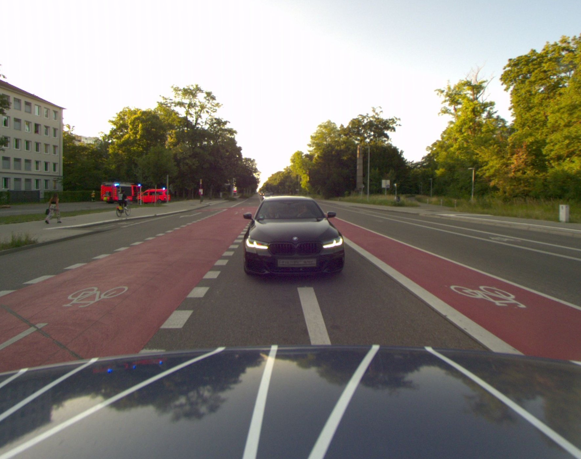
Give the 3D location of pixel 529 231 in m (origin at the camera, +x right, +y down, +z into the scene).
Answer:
(10.79, 0.02, 14.36)

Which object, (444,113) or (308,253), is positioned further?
(444,113)

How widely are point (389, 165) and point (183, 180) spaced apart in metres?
41.1

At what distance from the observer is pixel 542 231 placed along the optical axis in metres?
13.8

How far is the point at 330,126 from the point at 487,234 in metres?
69.6

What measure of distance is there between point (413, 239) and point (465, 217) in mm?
12140

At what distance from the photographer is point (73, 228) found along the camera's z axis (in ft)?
45.9

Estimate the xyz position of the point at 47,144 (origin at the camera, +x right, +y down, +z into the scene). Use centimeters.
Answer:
(-4391, -1532, 5023)

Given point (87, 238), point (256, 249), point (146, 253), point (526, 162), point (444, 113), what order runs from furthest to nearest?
point (444, 113), point (526, 162), point (87, 238), point (146, 253), point (256, 249)

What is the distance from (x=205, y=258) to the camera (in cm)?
779

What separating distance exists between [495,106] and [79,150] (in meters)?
85.4

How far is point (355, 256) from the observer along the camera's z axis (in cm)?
790

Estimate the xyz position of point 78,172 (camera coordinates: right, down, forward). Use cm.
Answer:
(-3821, -1025, 5096)

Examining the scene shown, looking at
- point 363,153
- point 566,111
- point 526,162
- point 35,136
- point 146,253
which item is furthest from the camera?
point 363,153

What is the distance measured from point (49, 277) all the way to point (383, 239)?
31.7 feet

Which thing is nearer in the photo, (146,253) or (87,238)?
(146,253)

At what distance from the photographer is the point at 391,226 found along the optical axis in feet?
50.4

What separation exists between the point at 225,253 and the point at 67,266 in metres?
3.81

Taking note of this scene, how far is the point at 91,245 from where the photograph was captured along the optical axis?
10.0m

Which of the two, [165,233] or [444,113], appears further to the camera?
[444,113]

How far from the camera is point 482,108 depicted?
4587 cm

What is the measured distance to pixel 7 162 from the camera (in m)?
43.3

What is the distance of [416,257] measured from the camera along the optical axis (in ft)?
26.5
